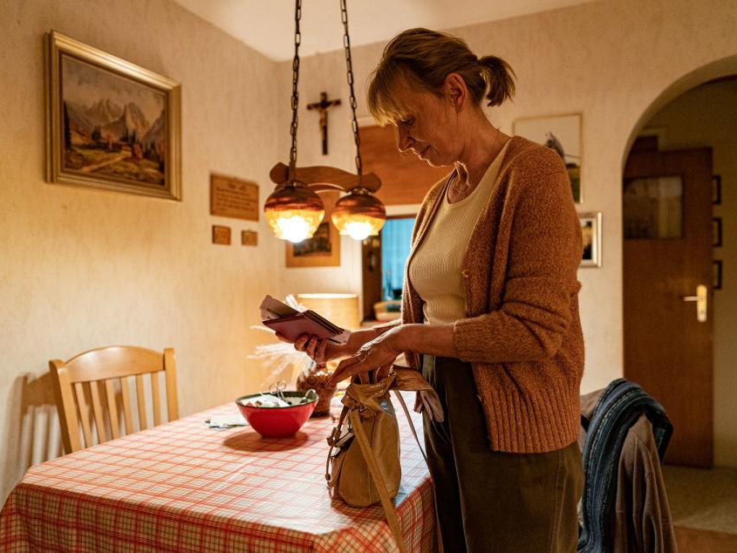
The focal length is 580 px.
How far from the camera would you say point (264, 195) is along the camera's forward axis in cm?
334

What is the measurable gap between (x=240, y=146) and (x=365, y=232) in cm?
154

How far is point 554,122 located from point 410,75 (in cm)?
189

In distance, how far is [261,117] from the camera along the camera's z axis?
3.33m

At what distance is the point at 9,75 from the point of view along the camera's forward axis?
78.6 inches

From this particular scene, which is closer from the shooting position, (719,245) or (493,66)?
(493,66)

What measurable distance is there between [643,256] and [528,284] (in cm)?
287

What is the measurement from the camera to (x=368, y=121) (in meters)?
3.20

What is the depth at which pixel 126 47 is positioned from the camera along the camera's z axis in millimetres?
2452

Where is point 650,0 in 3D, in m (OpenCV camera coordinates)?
(1.28, -1.25, 2.59)

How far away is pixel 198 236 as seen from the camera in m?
2.86

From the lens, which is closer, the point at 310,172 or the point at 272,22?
the point at 310,172

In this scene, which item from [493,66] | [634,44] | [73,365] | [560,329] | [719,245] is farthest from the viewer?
[719,245]

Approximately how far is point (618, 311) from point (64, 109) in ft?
8.11

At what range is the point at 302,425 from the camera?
5.30ft

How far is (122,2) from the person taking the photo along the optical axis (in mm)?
2425

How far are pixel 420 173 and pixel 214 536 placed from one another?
2353 millimetres

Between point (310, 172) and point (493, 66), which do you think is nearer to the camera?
point (493, 66)

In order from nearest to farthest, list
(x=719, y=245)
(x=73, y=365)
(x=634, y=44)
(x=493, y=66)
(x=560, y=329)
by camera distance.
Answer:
(x=560, y=329) → (x=493, y=66) → (x=73, y=365) → (x=634, y=44) → (x=719, y=245)

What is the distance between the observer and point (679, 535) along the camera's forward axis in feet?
8.27

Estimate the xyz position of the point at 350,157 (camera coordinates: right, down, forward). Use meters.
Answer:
(-0.10, -0.67, 3.26)

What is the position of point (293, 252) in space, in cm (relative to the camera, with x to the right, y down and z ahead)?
(-44, -14, 342)

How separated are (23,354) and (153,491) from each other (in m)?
1.17
